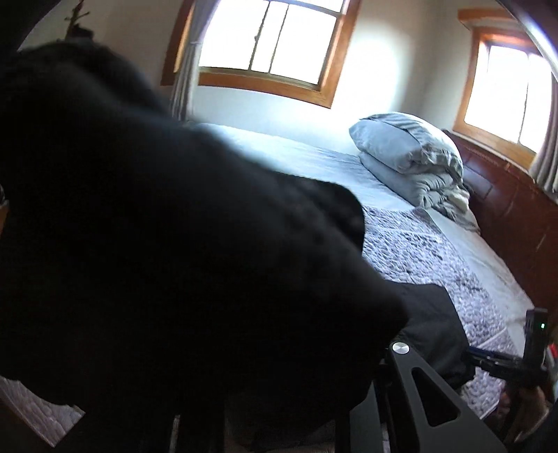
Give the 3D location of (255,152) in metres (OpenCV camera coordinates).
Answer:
(-0.119, -0.436, 1.032)

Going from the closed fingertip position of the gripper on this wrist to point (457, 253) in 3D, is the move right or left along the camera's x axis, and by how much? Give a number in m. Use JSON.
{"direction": "right", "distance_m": 0.698}

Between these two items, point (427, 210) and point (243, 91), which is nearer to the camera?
point (427, 210)

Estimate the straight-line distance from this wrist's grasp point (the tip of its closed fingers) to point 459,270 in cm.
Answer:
71.8

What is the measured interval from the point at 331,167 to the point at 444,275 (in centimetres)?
82.3

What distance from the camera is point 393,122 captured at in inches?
42.68

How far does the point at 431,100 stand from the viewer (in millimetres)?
1491

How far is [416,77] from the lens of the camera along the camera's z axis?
4.845 ft

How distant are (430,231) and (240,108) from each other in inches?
69.86

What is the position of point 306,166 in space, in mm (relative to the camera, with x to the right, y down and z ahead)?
(136, -355, 1022)

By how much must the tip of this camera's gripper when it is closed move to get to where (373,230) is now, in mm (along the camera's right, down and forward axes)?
(291, -55, 485)

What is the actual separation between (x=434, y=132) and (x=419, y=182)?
325mm

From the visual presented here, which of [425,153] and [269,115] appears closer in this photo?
[425,153]

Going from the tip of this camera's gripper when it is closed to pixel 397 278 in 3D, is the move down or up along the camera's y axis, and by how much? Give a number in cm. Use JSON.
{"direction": "down", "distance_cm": 5.7}

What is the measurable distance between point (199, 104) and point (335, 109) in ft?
4.203

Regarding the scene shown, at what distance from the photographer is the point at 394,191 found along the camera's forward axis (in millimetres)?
1056

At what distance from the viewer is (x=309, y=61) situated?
152.6cm

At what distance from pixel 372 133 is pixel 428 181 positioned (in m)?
0.469

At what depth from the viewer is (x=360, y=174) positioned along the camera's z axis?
1.147 metres

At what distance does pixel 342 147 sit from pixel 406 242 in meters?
1.615

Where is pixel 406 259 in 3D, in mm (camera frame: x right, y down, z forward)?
(341, 60, 500)

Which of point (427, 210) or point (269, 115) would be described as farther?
point (269, 115)

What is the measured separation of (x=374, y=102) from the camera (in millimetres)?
1699

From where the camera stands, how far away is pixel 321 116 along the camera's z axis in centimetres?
176.3

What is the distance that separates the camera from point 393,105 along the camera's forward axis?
5.586 feet
